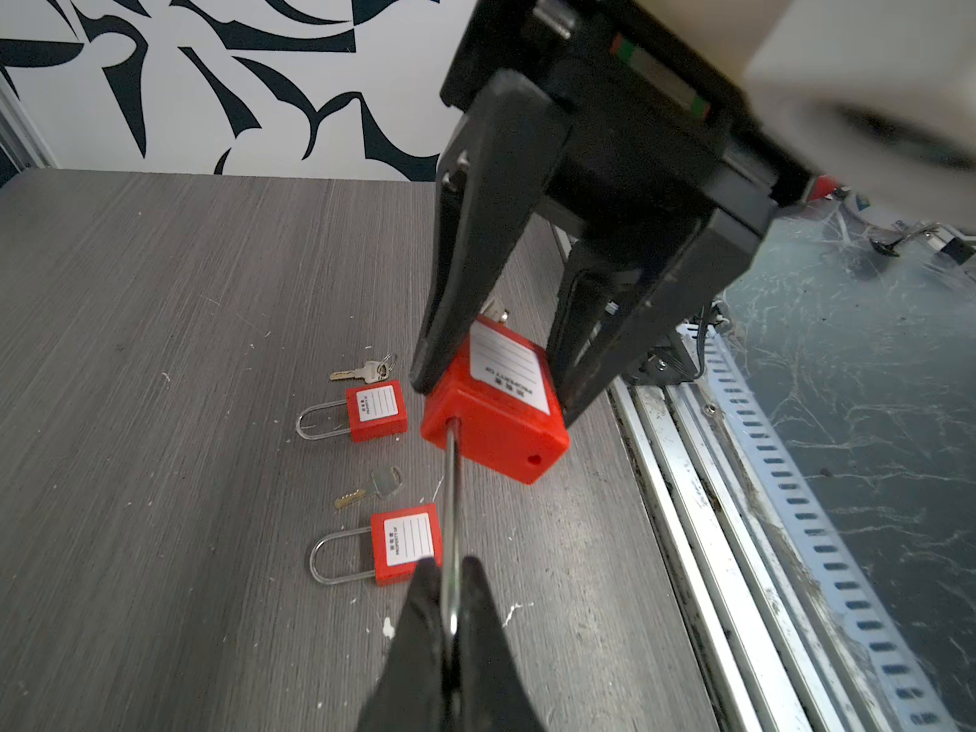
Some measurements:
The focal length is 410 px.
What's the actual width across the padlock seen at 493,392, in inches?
Close to 1.5 in.

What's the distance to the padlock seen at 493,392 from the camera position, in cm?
11.4 cm from the camera.

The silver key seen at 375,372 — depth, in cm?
Looks like 37.3 cm.

